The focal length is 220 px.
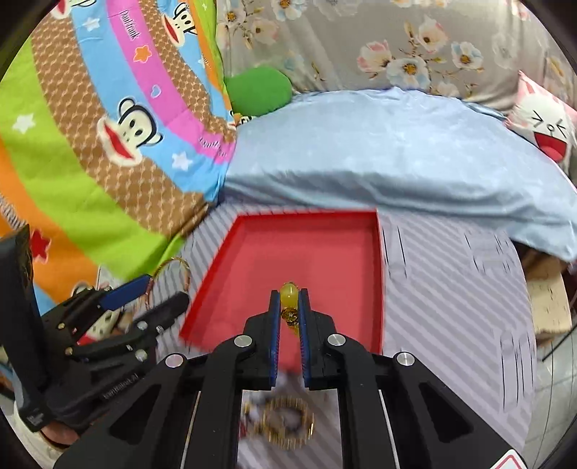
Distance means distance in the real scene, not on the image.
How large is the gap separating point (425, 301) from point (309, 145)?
0.480m

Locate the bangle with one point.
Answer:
[169,266]

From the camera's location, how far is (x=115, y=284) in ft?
1.167

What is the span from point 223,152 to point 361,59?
2.691 ft

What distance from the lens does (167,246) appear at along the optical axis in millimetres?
454

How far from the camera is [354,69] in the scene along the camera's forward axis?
2.669 ft

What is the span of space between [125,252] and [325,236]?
16.57 inches

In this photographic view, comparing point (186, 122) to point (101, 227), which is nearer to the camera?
point (101, 227)

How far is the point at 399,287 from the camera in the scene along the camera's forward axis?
275 mm

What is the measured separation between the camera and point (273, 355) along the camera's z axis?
0.233 ft

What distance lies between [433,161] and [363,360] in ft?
1.683

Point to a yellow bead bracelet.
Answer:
(289, 293)

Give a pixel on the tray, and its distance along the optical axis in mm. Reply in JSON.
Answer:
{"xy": [289, 217], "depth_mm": 376}

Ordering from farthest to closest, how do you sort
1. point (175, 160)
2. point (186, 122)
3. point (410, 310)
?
1. point (186, 122)
2. point (175, 160)
3. point (410, 310)

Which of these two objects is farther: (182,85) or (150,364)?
(182,85)

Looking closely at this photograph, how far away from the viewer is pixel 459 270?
0.855 ft

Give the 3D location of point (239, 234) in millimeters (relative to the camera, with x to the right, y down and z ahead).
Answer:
(-90, -15, 394)

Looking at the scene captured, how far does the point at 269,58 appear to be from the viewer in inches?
34.19

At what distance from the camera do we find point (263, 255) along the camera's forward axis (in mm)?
376

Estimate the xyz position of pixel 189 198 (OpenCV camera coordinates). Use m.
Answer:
(-0.244, -0.107, 0.500)
